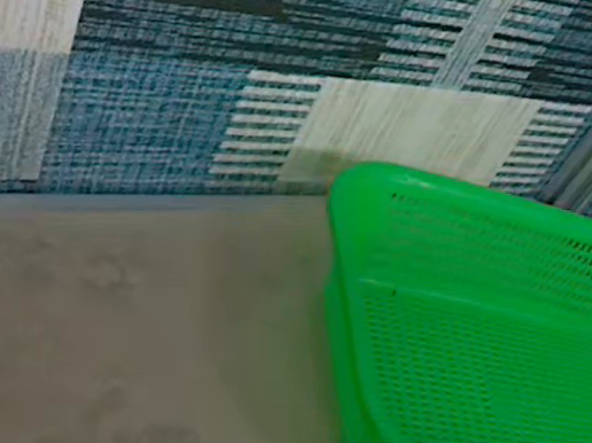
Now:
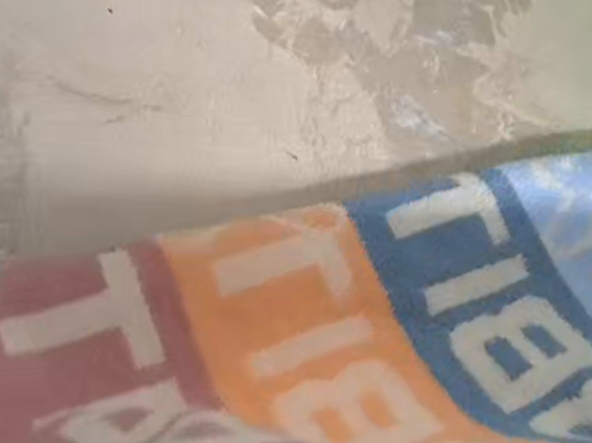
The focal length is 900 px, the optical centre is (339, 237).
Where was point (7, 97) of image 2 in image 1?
out of view
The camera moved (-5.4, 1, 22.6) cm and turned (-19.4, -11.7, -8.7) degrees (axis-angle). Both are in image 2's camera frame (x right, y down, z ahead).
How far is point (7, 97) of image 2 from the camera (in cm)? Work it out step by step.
In image 1: out of view, so can't triangulate
Depth by eye ≈ 28.5 cm
